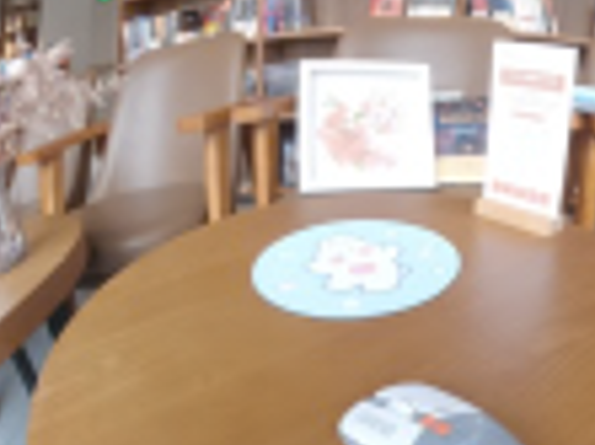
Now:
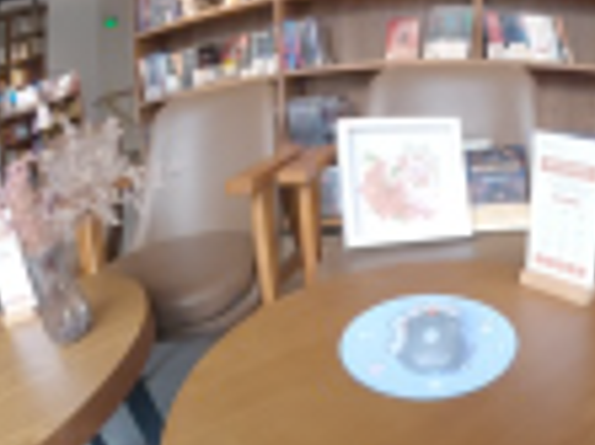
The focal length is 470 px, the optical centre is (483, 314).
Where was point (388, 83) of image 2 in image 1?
[359, 32]
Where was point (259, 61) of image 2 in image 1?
[240, 24]
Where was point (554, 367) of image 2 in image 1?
[504, 293]
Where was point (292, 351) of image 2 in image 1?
[203, 270]
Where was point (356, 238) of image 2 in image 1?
[310, 183]
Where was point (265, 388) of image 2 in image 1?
[163, 305]
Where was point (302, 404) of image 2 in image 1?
[196, 321]
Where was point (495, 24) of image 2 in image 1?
out of view
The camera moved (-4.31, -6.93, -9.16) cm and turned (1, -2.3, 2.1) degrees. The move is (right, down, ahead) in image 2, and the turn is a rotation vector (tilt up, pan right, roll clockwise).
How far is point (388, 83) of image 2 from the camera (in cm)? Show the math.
Match in image 1: (359, 32)
Lens distortion: too large to triangulate
Depth ≈ 111.8 cm
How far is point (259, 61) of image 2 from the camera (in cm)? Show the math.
Match in image 1: (240, 24)
Lens distortion: too large to triangulate
Depth ≈ 171.5 cm
